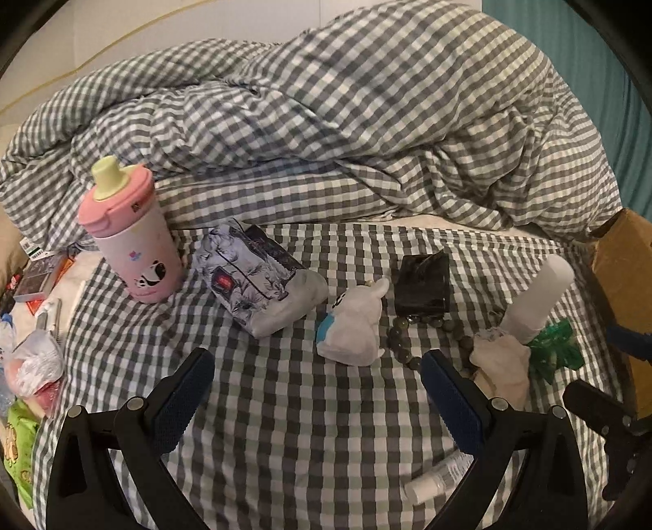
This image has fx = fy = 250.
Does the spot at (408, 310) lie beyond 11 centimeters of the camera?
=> Yes
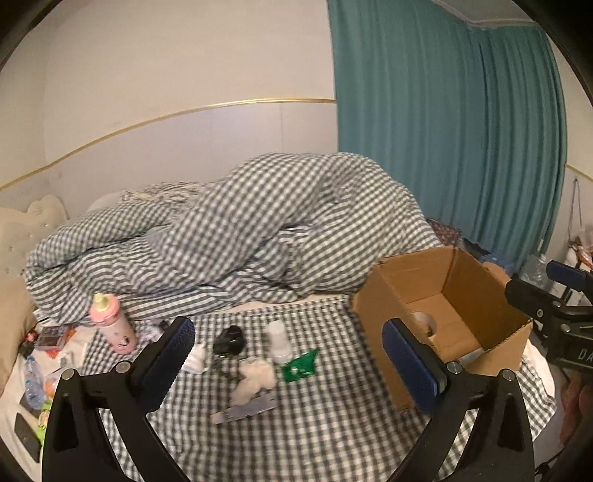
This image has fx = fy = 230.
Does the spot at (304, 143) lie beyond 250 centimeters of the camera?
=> No
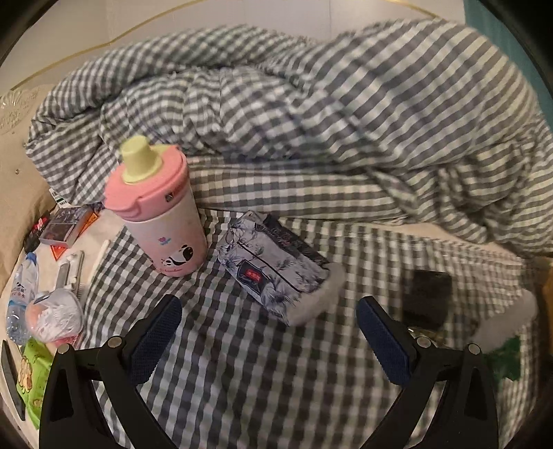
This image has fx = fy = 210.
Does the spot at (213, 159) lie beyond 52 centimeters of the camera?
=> No
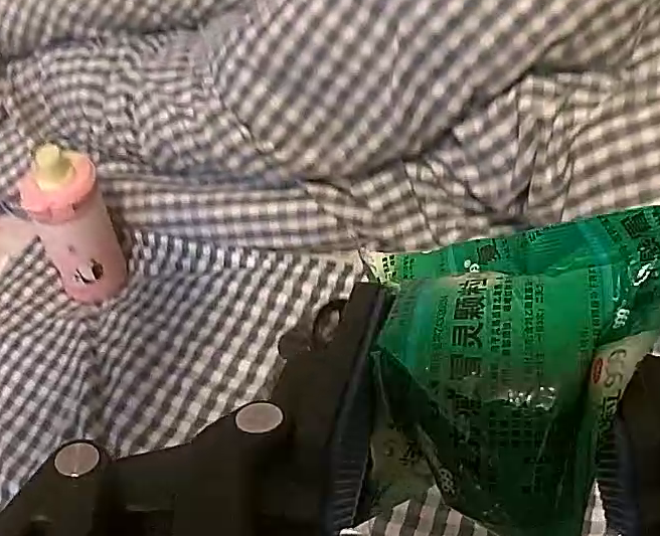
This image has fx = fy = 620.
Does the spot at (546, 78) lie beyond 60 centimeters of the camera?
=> No
